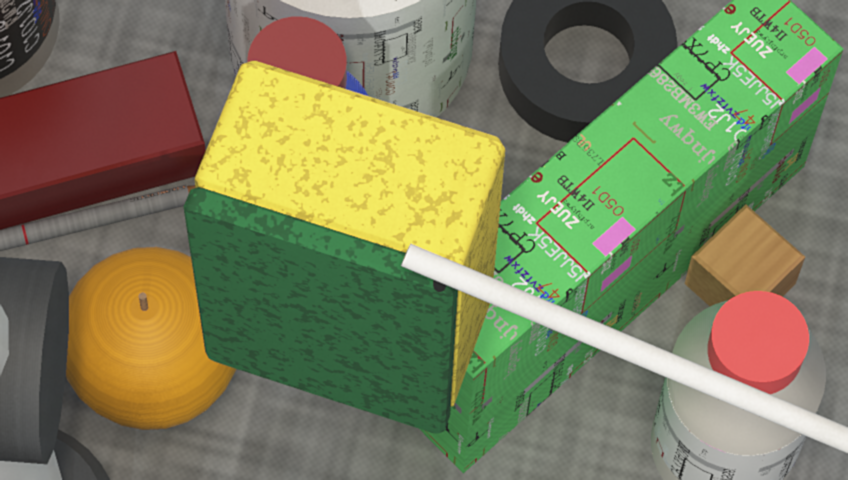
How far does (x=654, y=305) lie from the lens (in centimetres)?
105.1

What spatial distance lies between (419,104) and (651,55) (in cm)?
8.5

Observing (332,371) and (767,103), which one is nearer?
(332,371)

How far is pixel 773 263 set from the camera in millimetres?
1028

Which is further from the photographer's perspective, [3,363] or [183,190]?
[183,190]

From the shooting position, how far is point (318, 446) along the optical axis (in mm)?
1028

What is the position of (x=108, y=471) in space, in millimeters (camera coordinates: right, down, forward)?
(-106, 78, 1023)

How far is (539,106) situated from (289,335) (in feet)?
1.158

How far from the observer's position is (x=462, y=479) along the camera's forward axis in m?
1.025

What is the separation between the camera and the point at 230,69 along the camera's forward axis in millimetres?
1082

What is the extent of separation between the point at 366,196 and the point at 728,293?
1.242 ft

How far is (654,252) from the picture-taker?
3.268 feet

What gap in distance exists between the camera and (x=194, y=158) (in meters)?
1.050

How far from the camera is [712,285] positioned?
1.034m

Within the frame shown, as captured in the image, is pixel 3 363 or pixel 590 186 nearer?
pixel 3 363

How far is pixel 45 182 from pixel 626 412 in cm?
21.2

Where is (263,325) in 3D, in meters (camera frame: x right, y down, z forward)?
(-0.038, 0.020, 0.719)
